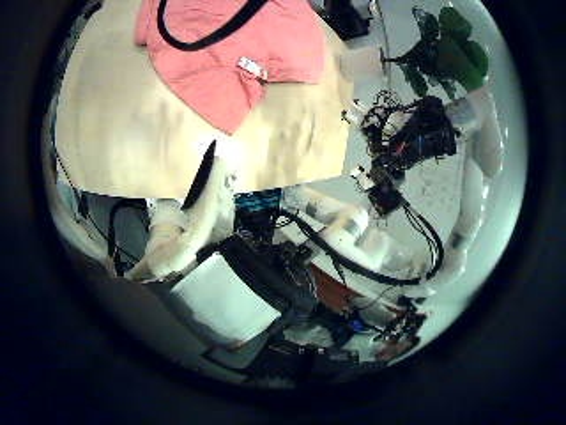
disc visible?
No.
